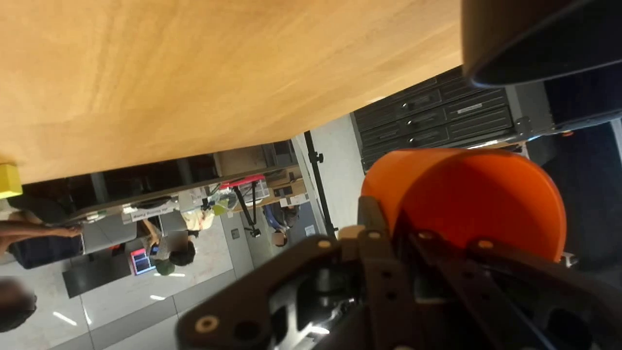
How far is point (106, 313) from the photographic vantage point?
439.5cm

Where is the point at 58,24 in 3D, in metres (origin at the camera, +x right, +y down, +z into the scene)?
(-0.100, -0.060, 0.141)

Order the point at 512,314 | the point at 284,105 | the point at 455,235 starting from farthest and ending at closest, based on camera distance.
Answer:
1. the point at 284,105
2. the point at 455,235
3. the point at 512,314

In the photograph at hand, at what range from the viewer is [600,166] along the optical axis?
2125 millimetres

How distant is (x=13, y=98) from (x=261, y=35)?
0.142 meters

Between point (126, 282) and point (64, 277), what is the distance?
2.169 ft

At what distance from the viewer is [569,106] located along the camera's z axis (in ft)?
5.001

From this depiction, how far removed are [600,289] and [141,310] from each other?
5312 millimetres

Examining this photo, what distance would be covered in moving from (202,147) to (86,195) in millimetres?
1899

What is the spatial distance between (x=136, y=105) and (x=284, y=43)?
0.126 meters

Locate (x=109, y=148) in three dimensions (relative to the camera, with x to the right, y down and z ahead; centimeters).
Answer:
(-22.1, -3.2, 39.0)

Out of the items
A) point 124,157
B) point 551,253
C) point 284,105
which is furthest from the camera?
point 124,157

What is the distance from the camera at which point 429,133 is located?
4.641 ft

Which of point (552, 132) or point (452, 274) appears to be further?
point (552, 132)

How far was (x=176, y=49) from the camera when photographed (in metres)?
0.190

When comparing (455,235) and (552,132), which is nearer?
(455,235)

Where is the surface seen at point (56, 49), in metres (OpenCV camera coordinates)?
(-0.113, -0.057, 0.159)

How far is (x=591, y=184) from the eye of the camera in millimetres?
2165

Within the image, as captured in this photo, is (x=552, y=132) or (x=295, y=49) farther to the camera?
(x=552, y=132)

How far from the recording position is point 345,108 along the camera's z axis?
54.8 centimetres

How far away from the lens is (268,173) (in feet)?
8.034

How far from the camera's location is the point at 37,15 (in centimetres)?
13.1

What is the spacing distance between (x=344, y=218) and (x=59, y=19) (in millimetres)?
1586
